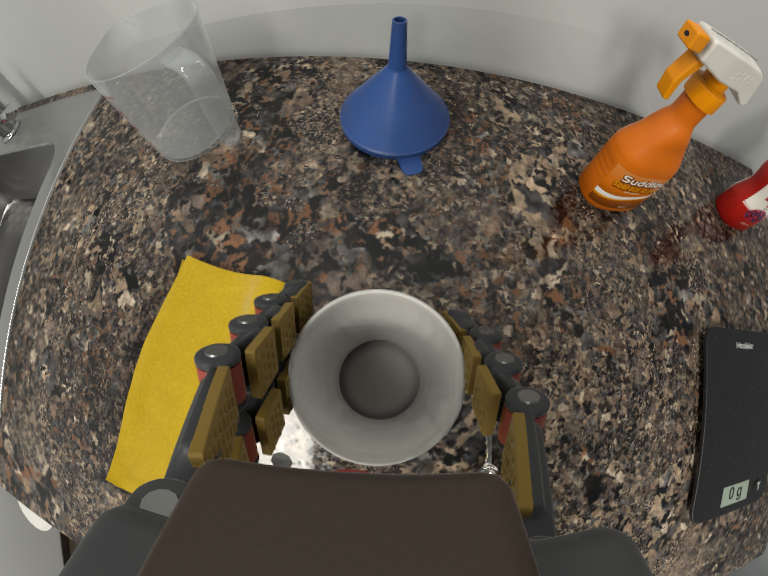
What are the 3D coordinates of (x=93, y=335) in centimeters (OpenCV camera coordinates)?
(-30.1, 4.9, 28.8)

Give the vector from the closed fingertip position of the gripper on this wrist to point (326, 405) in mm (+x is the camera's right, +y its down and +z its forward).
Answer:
(-28, 38, 16)

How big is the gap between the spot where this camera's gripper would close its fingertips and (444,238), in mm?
174

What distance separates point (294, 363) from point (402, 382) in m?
0.107

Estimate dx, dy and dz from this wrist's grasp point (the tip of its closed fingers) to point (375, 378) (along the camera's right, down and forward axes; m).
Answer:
(-0.003, 0.036, 0.069)

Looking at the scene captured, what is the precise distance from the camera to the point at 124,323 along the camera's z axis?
29.3 centimetres

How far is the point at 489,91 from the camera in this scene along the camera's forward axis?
369 millimetres

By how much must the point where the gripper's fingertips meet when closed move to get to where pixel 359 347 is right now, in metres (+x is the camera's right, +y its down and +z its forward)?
(-0.014, 0.016, 0.074)

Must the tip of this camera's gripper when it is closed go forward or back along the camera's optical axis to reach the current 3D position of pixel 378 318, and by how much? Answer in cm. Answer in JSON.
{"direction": "forward", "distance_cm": 2.3}

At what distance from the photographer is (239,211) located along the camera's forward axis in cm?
32.3

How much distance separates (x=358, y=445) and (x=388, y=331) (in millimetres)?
78

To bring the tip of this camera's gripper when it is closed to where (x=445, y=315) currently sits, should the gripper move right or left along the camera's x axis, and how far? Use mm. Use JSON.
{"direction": "right", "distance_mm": 33}

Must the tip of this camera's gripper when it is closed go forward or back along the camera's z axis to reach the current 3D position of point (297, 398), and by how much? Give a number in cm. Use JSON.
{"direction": "back", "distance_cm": 2.3}

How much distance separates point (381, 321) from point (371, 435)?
62mm

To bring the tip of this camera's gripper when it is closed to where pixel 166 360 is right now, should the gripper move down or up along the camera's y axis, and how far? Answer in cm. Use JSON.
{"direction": "down", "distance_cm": 4.0}

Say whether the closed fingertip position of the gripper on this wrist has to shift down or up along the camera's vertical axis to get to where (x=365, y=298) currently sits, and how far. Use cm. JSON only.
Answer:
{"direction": "up", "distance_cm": 1.9}

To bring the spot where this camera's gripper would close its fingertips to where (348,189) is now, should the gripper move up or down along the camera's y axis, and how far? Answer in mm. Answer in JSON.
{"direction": "up", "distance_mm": 116}

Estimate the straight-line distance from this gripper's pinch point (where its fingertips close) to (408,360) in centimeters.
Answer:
7.9

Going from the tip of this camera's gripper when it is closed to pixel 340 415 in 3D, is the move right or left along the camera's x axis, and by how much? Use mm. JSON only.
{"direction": "left", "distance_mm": 22}

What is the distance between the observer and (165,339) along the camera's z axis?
0.921 feet
